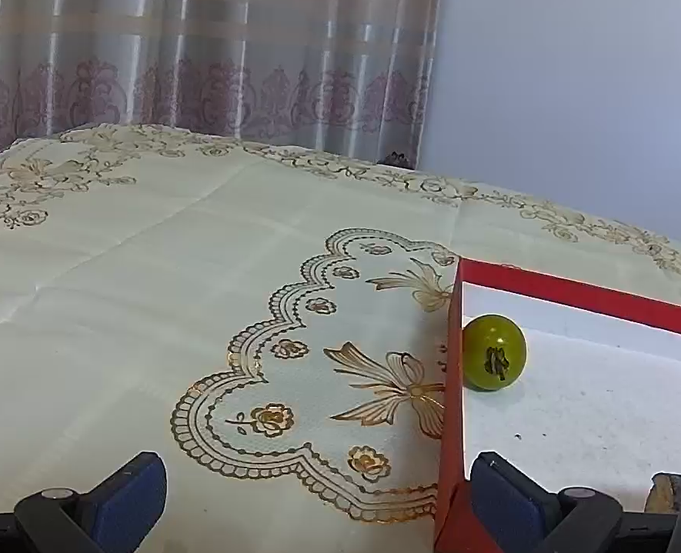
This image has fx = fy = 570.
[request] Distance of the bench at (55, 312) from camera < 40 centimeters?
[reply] yes
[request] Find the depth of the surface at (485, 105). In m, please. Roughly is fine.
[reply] 1.26 meters
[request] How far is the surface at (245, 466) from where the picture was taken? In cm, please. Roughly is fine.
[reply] 20 centimeters
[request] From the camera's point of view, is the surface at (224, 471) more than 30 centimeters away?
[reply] no
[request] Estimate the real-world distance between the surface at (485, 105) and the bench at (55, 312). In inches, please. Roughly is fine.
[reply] 46 inches
